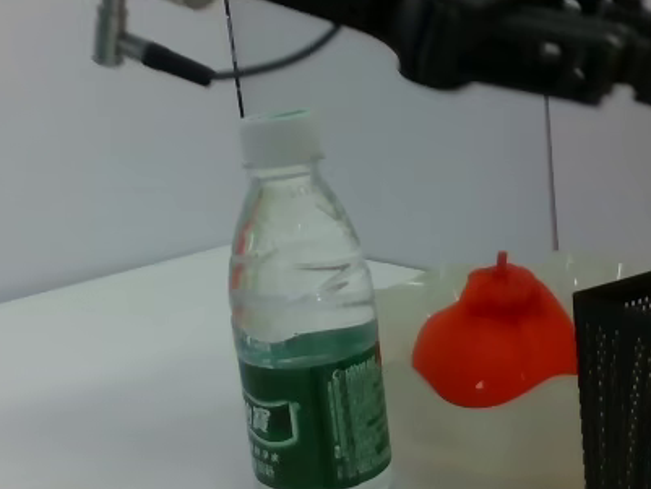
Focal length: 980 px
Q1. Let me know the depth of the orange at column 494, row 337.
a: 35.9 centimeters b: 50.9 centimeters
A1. b

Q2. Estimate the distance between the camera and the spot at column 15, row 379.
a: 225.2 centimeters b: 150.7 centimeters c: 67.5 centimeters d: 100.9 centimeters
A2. c

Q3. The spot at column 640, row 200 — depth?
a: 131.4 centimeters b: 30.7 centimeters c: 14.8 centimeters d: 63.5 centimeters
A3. d

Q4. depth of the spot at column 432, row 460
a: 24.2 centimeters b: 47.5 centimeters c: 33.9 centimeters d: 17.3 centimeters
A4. b

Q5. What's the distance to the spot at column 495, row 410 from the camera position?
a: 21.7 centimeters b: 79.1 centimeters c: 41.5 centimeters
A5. c

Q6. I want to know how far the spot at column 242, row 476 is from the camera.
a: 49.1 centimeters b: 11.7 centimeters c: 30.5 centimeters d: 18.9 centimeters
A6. a

